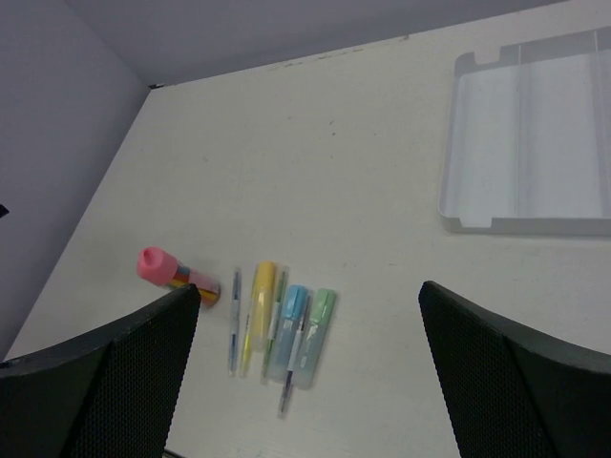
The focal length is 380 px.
1. Determine the physical width of the pink cap located at (158, 266). (Unit: cm) No need to be exact. Spell it out.
five centimetres
2. Which is nearer in depth, the white three-compartment tray located at (527, 169) or the green marker located at (281, 283)?
the white three-compartment tray
